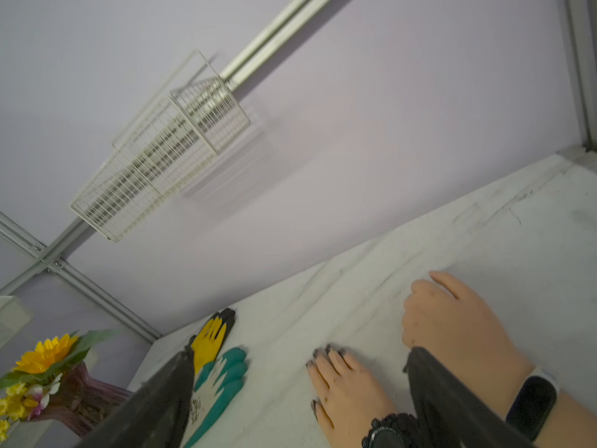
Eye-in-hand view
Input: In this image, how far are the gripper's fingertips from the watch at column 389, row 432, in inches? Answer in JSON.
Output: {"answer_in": 7.9}
